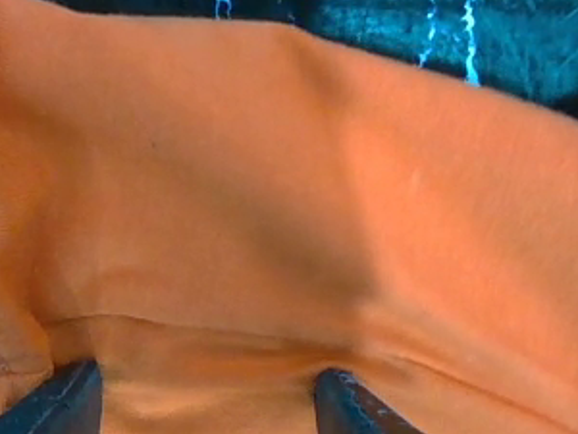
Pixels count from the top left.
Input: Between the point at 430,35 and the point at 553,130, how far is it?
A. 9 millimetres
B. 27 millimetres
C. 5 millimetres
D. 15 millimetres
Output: B.
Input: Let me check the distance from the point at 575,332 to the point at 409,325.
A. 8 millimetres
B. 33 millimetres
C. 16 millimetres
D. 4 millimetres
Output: B.
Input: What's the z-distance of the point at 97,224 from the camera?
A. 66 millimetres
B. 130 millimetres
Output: B.
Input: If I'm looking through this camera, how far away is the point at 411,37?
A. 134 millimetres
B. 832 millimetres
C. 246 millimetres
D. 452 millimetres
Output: A.
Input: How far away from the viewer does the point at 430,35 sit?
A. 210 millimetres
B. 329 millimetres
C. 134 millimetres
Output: C.
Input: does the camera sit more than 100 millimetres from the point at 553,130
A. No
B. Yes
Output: B.
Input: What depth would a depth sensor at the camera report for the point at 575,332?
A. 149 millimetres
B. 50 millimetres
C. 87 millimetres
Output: A.
